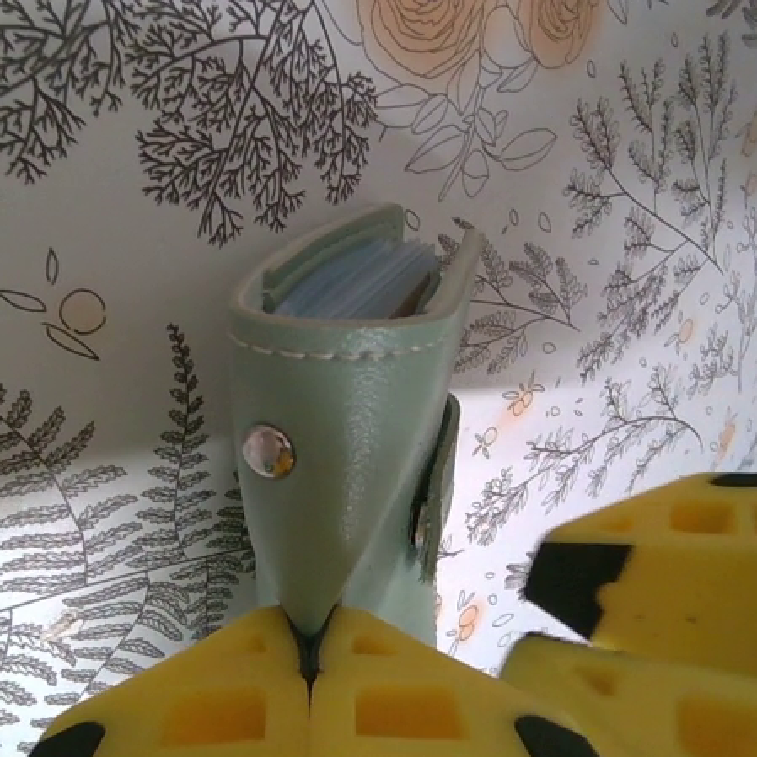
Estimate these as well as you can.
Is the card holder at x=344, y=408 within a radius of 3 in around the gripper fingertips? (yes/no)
Yes
